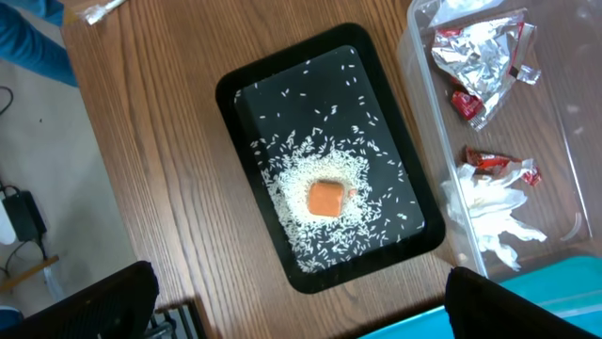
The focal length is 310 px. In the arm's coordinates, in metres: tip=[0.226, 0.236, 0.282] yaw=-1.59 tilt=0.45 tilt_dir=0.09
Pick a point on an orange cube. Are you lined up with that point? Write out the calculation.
Orange cube: pixel (326, 192)
Going straight down, the gripper lands at: (311, 196)
Gap right in the image ≈ 0.018 m
Gap up in the image ≈ 0.004 m
Image right, in the arm's axes = (cos(yaw), sin(yaw)) = (cos(-1.59), sin(-1.59)) = (-0.019, -1.000)
Image up, in the arm's axes = (-sin(yaw), cos(yaw)) = (1.000, -0.019)
Move = gap right × image right + gap up × image up = 0.018 × (-0.019, -1.000) + 0.004 × (1.000, -0.019) = (0.004, -0.018) m
New position = tip + move = (0.226, 0.236) + (0.004, -0.018) = (0.230, 0.218) m
Distance to move = √(0.004² + (-0.018)²) = 0.018 m
Lined up (within 0.02 m)? 0.018 < 0.02, so yes
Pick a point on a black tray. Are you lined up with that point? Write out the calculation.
Black tray: pixel (345, 39)
Going straight down, the gripper lands at: (311, 196)
Gap right in the image ≈ 0.038 m
Gap up in the image ≈ 0.189 m
Image right, in the arm's axes = (cos(yaw), sin(yaw)) = (cos(-1.59), sin(-1.59)) = (-0.019, -1.000)
Image up, in the arm's axes = (-sin(yaw), cos(yaw)) = (1.000, -0.019)
Move = gap right × image right + gap up × image up = 0.038 × (-0.019, -1.000) + 0.189 × (1.000, -0.019) = (0.188, -0.042) m
New position = tip + move = (0.226, 0.236) + (0.188, -0.042) = (0.414, 0.194) m
Distance to move = √(0.188² + (-0.042)²) = 0.193 m
Lined up (within 0.02 m)? 0.193 ≥ 0.02, so no
